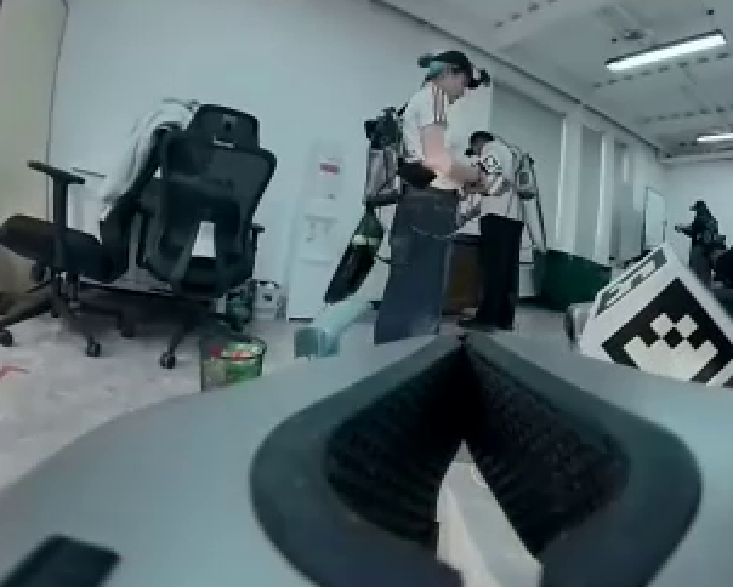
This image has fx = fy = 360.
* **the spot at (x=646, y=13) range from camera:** 194 cm
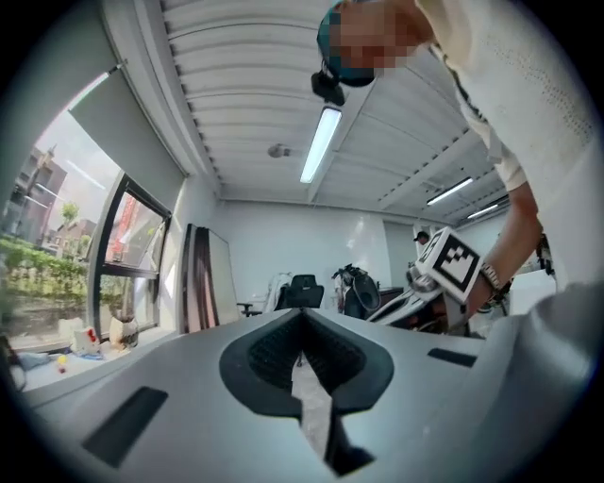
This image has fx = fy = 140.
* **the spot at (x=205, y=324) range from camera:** 152 cm
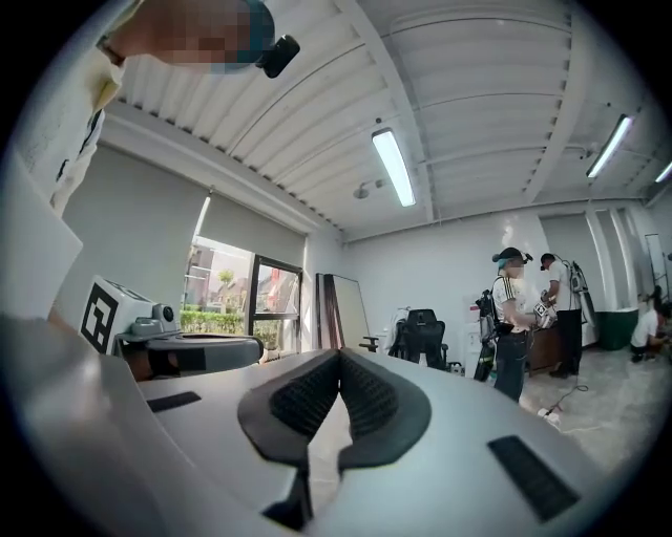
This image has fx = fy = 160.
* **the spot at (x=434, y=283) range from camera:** 267 cm
